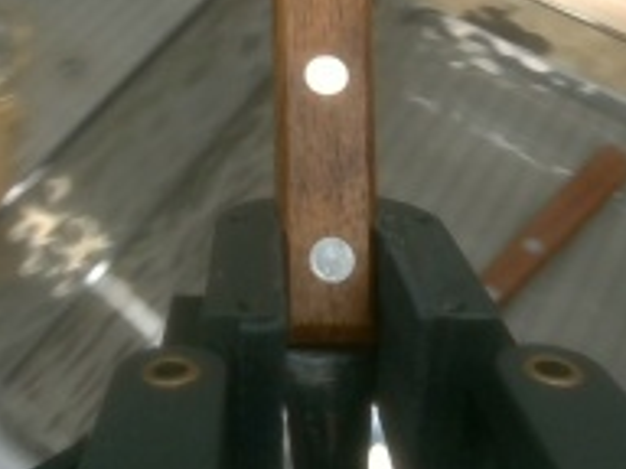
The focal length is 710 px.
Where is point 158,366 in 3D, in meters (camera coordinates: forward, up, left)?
(0.068, -0.013, 0.015)

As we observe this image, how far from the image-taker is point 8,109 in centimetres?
29.7

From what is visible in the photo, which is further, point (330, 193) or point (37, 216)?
point (37, 216)

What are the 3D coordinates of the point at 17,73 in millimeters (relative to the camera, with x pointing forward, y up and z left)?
(305, 72, 132)

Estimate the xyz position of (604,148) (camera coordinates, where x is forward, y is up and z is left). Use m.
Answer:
(0.294, 0.035, -0.117)

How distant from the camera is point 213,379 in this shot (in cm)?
6.6

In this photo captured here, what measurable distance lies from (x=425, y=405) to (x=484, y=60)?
273 millimetres

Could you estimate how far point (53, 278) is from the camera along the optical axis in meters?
0.242

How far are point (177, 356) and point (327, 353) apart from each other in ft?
0.075

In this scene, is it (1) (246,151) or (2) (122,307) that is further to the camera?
(1) (246,151)

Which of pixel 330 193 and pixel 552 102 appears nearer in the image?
pixel 330 193

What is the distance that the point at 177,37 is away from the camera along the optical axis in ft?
0.744

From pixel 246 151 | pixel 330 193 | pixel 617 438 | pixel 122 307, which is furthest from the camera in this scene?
pixel 246 151

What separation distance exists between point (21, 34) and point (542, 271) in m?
0.249

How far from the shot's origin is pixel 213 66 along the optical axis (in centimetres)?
26.0

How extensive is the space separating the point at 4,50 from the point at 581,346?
0.271 meters

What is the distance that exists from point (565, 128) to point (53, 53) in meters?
0.228

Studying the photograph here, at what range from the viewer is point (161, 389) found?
0.065 metres

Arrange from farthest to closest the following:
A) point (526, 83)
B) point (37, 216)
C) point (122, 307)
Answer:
point (526, 83) > point (122, 307) > point (37, 216)

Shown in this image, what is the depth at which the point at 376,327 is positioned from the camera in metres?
0.087

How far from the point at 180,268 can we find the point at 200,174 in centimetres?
4.2

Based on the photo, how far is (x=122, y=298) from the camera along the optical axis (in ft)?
0.864

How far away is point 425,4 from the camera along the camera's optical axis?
1.077 feet
